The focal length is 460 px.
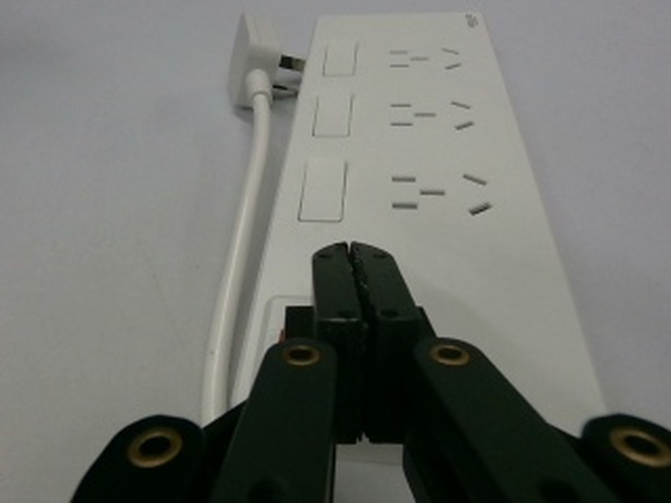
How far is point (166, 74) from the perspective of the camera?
25.7 centimetres

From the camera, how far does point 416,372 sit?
0.230 ft

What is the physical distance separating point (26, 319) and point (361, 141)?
0.437 feet

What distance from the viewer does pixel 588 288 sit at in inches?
6.06

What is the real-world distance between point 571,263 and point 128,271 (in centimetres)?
15.7

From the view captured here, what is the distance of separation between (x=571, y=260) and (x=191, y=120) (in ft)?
0.59

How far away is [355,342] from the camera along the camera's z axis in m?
0.07

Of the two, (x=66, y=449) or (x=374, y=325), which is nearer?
(x=374, y=325)

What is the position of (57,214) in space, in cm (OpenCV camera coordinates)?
(-11.6, -1.5, 18.3)

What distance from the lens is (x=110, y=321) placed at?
149 millimetres

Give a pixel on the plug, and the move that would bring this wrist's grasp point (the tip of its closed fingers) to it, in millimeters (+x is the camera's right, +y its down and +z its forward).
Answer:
(248,53), offset (-42, -96, 91)

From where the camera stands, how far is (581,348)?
0.11m

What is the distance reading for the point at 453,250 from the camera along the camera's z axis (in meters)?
0.13

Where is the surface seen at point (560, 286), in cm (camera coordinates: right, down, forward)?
(6.0, 0.9, 12.5)

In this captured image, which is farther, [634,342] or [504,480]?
[634,342]

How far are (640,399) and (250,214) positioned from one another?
129 mm

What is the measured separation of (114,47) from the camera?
28.2 cm

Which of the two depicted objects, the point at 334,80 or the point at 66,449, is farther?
the point at 334,80

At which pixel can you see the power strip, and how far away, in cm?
[433, 210], 14.4 cm
